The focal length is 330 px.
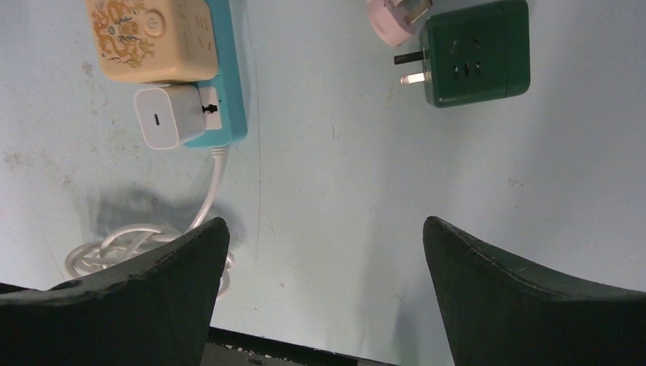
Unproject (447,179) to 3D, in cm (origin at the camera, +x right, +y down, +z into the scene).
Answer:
(10.3, -0.3, 27.6)

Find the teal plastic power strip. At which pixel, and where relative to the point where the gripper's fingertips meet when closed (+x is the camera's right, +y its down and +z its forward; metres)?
(228,76), offset (-0.078, -0.105, 0.116)

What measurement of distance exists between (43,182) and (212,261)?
347 mm

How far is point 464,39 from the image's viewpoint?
196 mm

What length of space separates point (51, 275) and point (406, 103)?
45.1cm

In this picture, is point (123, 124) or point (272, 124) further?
point (123, 124)

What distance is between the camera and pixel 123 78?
205mm

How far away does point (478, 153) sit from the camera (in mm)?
266

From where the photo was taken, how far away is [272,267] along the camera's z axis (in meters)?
0.331

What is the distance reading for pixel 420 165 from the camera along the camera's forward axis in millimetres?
277

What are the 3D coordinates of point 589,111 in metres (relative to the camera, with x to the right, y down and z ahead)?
(0.198, -0.054, 0.244)

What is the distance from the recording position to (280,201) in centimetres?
30.9

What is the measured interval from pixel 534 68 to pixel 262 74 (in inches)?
8.39

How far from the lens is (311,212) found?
1.006 feet

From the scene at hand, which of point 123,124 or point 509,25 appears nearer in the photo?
point 509,25

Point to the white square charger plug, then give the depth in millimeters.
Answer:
(166, 116), 225 millimeters

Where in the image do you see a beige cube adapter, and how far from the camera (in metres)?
(148, 38), 0.195 metres

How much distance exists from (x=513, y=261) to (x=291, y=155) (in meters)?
0.226

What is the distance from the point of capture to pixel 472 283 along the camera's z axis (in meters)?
0.096

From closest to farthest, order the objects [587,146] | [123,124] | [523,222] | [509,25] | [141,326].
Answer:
1. [141,326]
2. [509,25]
3. [587,146]
4. [523,222]
5. [123,124]
